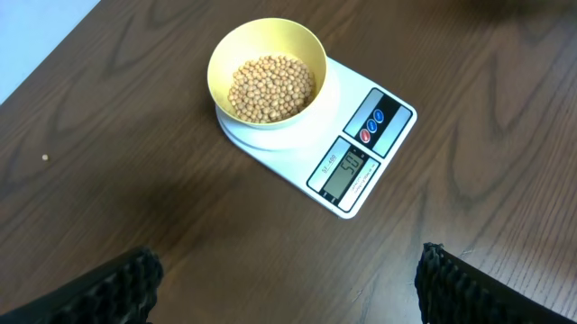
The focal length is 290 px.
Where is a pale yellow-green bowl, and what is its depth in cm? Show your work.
Pixel: (269, 36)
Opposite edges: (207, 73), (326, 73)
Size in the image = 326 - 207 = 119 px
Physical size ≈ 11.9 cm
Depth = focal length * physical size / size in the image = 290 * 11.9 / 119 = 29.0 cm
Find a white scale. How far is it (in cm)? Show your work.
Pixel: (329, 152)
Opposite edges: (278, 173), (348, 68)
Size in the image = sqrt((348 - 278)^2 + (173 - 68)^2) = 126 px
Physical size ≈ 15.0 cm
Depth = focal length * physical size / size in the image = 290 * 15.0 / 126 = 34.5 cm
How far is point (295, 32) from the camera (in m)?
0.304
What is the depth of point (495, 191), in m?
0.312
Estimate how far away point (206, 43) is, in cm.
40.1
